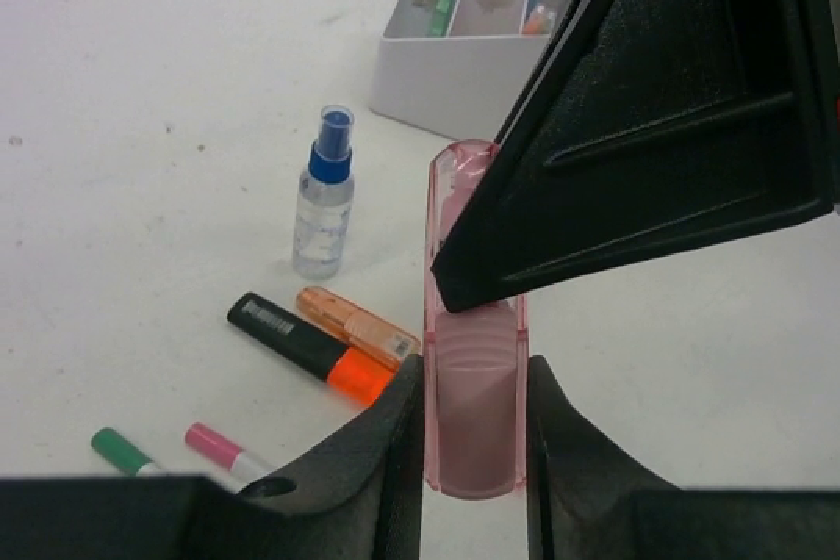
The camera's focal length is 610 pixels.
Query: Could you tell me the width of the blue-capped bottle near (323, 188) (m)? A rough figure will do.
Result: 0.03 m
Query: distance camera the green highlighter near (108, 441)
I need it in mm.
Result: 308 mm
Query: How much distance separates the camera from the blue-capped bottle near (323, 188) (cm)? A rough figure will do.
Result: 34 cm
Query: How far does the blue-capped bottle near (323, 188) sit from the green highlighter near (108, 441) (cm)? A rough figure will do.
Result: 17 cm
